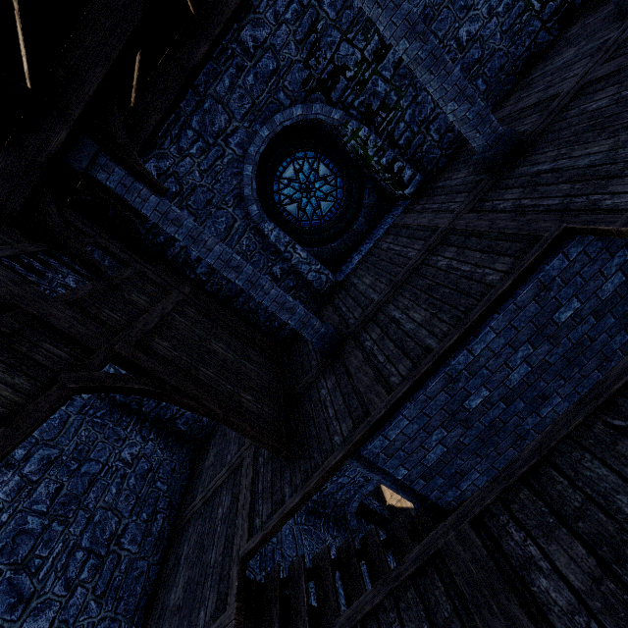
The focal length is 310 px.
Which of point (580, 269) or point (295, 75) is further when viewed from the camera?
point (295, 75)

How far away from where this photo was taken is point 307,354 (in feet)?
24.1

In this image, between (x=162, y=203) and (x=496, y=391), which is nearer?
(x=496, y=391)

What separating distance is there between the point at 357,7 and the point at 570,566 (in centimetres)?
967

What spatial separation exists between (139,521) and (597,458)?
821cm

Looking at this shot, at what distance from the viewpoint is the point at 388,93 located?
7473 millimetres

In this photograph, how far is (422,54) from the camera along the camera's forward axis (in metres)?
4.91

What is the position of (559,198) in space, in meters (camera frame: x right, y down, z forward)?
(3.08, -1.44, 3.93)

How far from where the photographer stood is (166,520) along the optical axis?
7.25 meters

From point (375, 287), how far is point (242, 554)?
5122 millimetres

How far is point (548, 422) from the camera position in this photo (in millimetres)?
4297

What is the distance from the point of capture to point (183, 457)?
29.4ft

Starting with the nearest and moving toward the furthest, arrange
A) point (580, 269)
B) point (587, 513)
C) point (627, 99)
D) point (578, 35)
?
point (587, 513), point (580, 269), point (627, 99), point (578, 35)

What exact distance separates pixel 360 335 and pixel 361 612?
3897 mm

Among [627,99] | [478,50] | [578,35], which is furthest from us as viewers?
[478,50]

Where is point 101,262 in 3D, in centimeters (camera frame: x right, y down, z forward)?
(-382, -93, 565)

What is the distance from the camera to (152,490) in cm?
760

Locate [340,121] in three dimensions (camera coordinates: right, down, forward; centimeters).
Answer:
(62, -457, 744)

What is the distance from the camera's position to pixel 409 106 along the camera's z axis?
762cm

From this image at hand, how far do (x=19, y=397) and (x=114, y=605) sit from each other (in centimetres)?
523

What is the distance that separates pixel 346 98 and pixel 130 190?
5.41m

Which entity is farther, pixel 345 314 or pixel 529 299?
pixel 345 314

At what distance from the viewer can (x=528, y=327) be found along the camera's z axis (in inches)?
149
